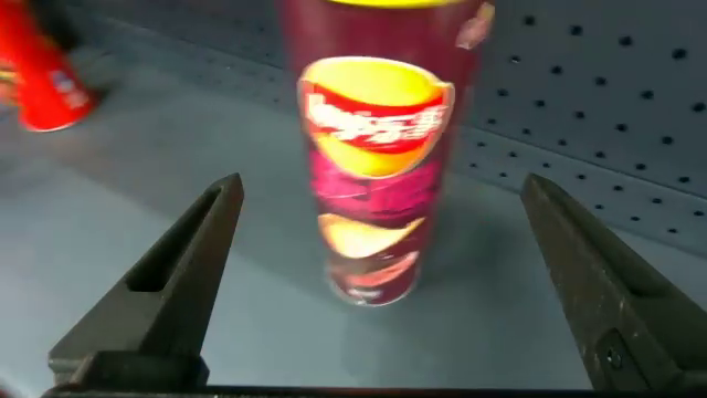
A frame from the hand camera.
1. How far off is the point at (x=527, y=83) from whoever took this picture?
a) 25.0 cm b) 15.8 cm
a)
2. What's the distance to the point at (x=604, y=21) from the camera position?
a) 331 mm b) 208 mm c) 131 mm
b)
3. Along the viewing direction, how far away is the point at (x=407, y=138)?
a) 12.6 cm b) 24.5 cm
a)
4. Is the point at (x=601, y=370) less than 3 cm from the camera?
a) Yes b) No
b)
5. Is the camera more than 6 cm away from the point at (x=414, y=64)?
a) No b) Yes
b)
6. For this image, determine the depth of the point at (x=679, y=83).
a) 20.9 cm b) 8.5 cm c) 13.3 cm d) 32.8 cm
a)
